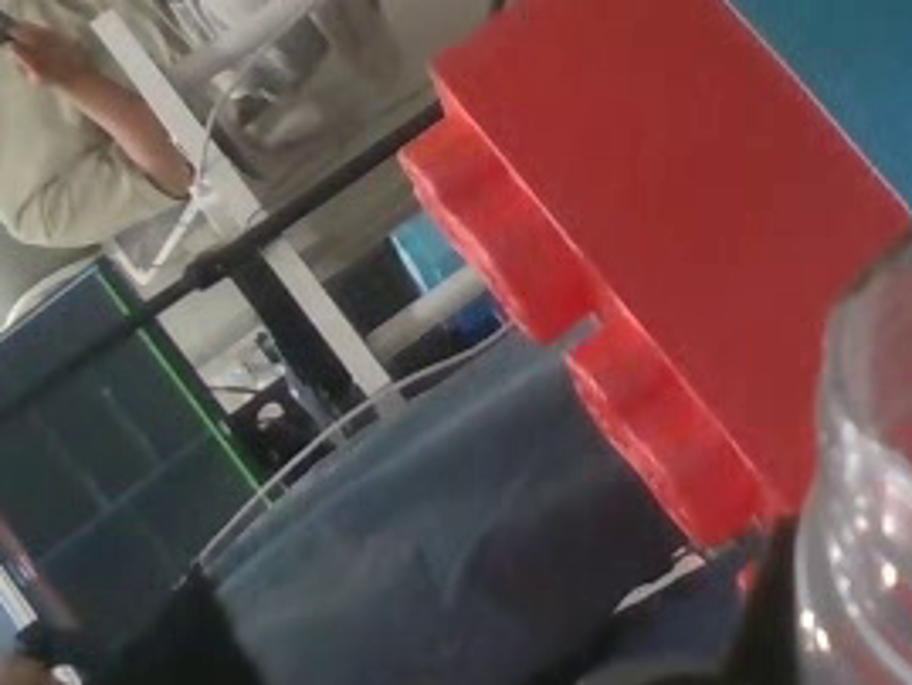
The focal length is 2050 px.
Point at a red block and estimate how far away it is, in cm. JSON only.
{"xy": [628, 164], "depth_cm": 103.9}
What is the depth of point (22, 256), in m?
2.966
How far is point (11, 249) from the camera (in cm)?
296.8
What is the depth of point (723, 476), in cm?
100.6
